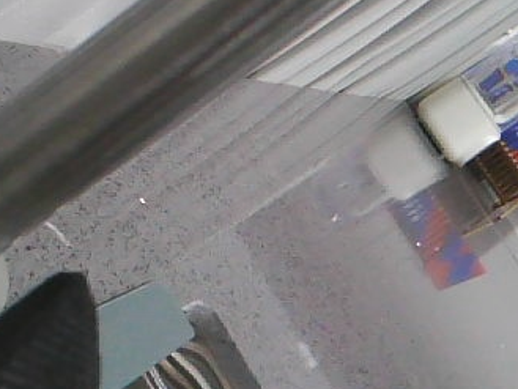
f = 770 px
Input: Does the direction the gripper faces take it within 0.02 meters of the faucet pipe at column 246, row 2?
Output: no
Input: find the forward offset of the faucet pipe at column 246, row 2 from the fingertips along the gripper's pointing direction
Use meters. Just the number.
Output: 0.028
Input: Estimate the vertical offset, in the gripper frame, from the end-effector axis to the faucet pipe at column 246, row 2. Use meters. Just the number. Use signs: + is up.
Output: 0.044
